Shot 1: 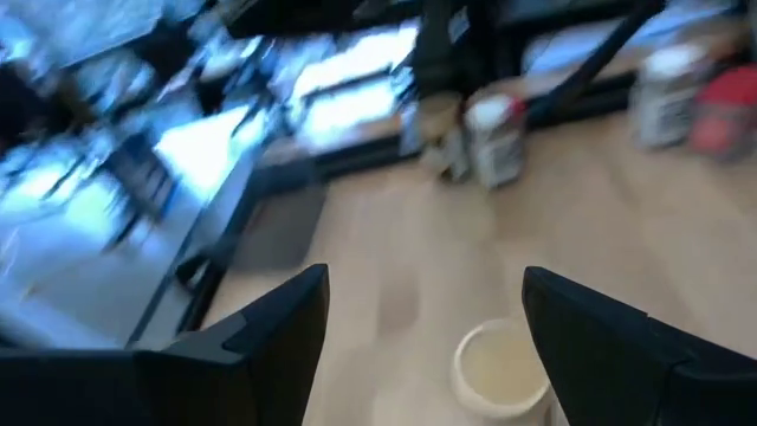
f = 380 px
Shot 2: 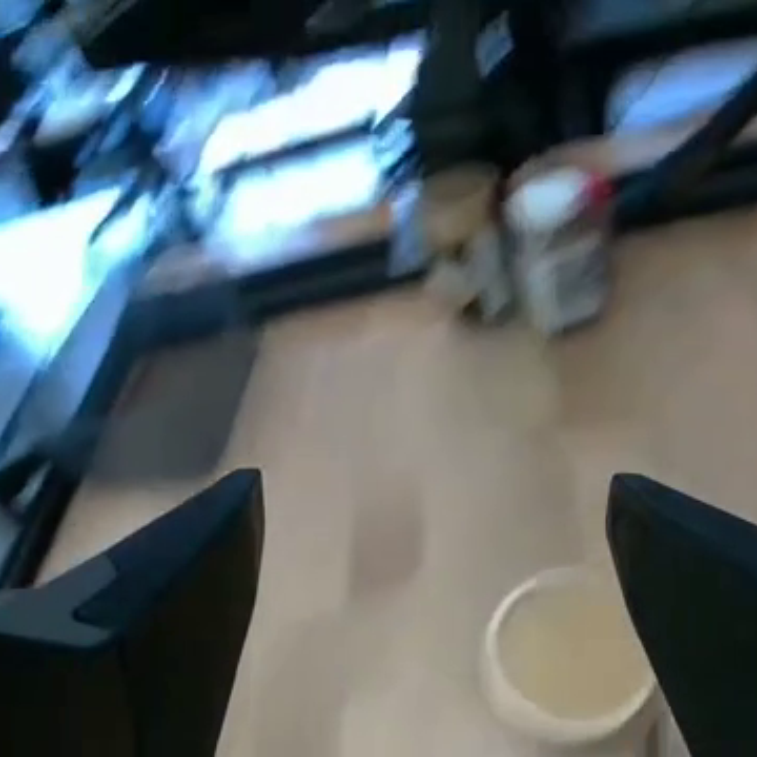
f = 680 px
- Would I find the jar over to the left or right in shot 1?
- Right
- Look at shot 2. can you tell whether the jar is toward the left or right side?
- Right
